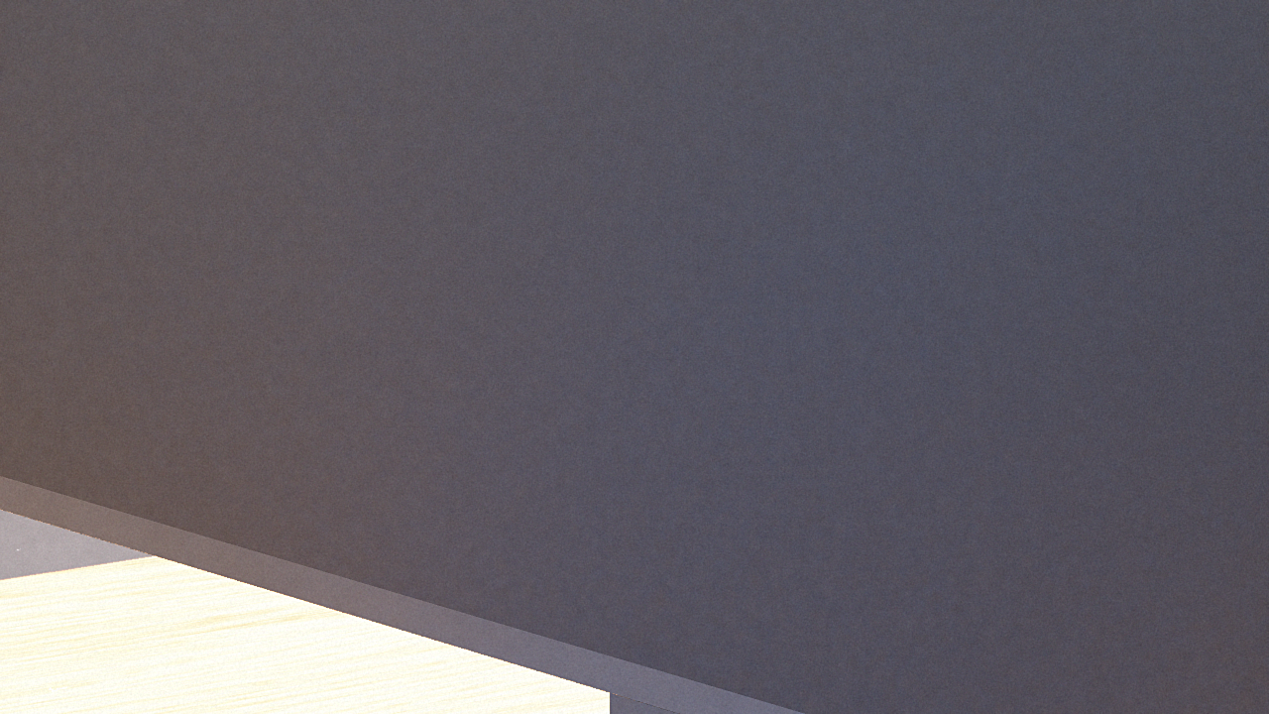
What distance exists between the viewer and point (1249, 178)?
48.2 centimetres

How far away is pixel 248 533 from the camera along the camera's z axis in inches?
25.07

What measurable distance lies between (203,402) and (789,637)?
0.15 metres

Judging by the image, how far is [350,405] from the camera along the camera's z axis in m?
0.60

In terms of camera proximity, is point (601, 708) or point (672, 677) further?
point (601, 708)

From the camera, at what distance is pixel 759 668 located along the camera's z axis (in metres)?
0.59

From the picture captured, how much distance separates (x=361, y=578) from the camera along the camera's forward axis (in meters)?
0.63

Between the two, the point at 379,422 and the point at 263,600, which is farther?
the point at 263,600

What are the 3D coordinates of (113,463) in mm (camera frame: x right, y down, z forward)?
(-130, 26, 646)

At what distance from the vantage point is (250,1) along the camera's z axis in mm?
562

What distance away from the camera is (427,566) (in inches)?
24.26

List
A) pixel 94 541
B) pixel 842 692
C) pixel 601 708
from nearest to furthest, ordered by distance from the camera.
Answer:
pixel 842 692, pixel 601 708, pixel 94 541

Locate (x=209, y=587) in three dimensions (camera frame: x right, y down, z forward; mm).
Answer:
(-141, 76, 860)

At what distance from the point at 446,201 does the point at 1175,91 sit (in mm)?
165

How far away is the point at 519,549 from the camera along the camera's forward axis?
1.973 ft

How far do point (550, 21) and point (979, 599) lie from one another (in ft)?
0.50

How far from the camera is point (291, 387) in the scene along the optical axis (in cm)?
60.9

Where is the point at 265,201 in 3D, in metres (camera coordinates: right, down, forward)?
(-0.083, -0.035, 0.586)

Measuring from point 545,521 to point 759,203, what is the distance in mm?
104

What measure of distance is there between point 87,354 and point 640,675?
0.514 ft

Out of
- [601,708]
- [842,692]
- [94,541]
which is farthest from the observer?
[94,541]

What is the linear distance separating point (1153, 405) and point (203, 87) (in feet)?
0.72
